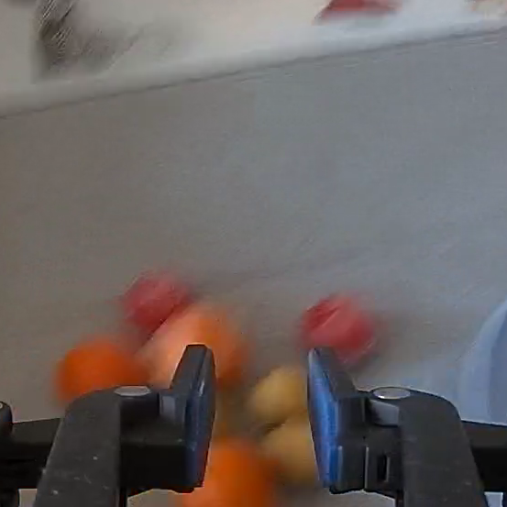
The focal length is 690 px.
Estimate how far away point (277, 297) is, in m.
0.33
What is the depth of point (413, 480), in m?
0.08
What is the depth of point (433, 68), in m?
0.50
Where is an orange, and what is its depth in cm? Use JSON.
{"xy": [93, 365], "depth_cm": 25.2}
